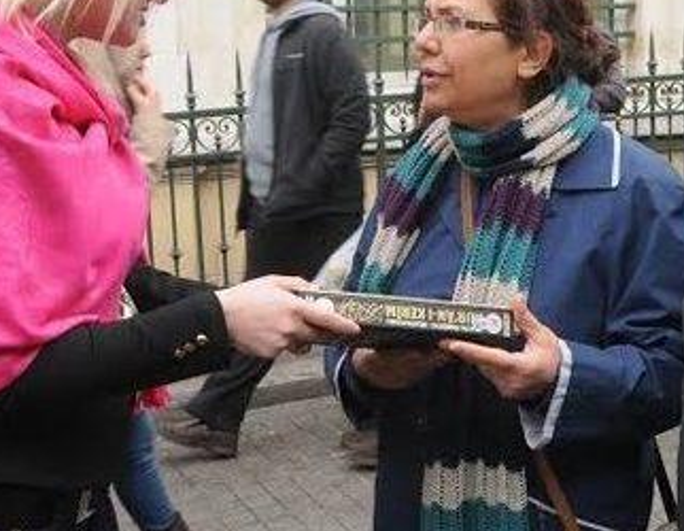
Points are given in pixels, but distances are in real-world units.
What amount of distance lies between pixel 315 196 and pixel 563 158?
3.31 metres

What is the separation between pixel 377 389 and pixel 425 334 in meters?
0.45

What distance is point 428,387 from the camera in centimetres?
230

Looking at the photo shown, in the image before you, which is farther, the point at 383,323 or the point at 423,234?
the point at 423,234

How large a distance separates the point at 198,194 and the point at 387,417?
16.8 feet

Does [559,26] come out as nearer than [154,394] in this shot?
Yes

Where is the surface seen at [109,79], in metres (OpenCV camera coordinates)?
(-0.37, -0.30, 2.22)

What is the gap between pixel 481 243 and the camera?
223 centimetres

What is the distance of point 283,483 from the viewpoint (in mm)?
5432

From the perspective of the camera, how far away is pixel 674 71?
8.91m

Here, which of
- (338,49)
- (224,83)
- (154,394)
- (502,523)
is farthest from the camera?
(224,83)

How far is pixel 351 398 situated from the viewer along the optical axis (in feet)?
7.86

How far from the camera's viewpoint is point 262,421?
249 inches

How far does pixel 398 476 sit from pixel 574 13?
2.84 feet

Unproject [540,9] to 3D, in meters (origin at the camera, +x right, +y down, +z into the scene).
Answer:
(0.34, -0.44, 2.29)

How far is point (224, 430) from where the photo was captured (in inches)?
225

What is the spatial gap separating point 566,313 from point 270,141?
3583 millimetres

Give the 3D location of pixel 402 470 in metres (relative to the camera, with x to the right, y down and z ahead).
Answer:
(0.10, 0.35, 2.34)

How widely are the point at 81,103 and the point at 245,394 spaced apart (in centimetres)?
389

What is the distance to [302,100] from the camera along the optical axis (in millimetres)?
5522

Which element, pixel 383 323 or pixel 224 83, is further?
pixel 224 83

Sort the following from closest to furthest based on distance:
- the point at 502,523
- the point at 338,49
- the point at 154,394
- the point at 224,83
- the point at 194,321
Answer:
the point at 194,321 → the point at 502,523 → the point at 154,394 → the point at 338,49 → the point at 224,83

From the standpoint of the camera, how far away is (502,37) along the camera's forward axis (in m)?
2.28
